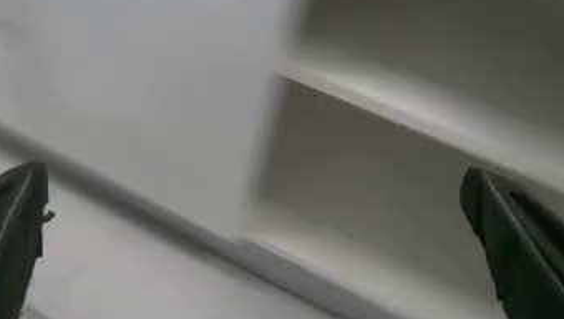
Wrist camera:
[request] What's the depth to the surface at [395, 281] (cm)? Leave out the unit.
[reply] 77.2
[request] Compute the depth of the surface at [374, 201] in camera coordinates. (Unit: cm) Leave out the unit.
[reply] 85.9
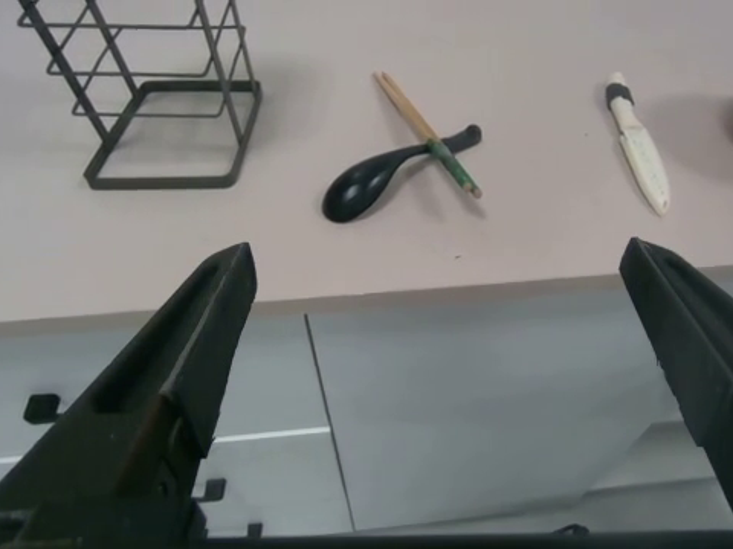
[request] What's the depth to the black spoon located at [358, 189] (cm)? Leave out the unit.
[reply] 36.4
[request] Compute the depth of the white knife located at [636, 138] in camera coordinates. (Unit: cm) Leave out the unit.
[reply] 42.4
